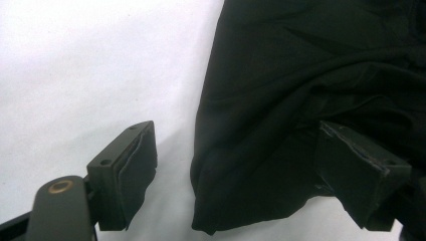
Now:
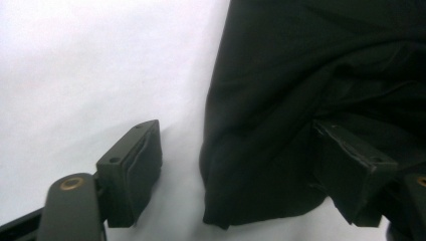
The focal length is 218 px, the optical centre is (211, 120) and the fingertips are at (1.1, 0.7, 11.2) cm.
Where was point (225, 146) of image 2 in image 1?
[213, 158]
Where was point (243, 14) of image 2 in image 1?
[229, 36]
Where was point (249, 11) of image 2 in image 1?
[235, 33]
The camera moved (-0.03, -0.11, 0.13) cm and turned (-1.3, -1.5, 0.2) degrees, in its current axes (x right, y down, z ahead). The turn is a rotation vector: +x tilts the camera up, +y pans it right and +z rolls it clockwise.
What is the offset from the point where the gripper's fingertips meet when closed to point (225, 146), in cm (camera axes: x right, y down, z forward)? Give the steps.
Same point in image 1: (213, 158)
Lens distortion: small
Without the rotation = (213, 158) rotated by (1.3, 1.5, -0.2) degrees = (219, 153)
Parallax in y = 153 - 146 = 7 px, too small to triangulate
Depth by eye ~ 8.8 cm
Right of the camera = (x - centre x) * depth / focal length = (225 - 211) * 8.8 / 218 = 0.6 cm
Down from the camera = (y - centre y) * depth / focal length = (146 - 120) * 8.8 / 218 = 1.0 cm
From the fingertips = (right, down, depth) - fingertips = (0.6, 1.0, 8.8) - (1.1, 0.7, 11.2) = (-0.5, 0.3, -2.4) cm
Is that point where the fingertips would close? yes
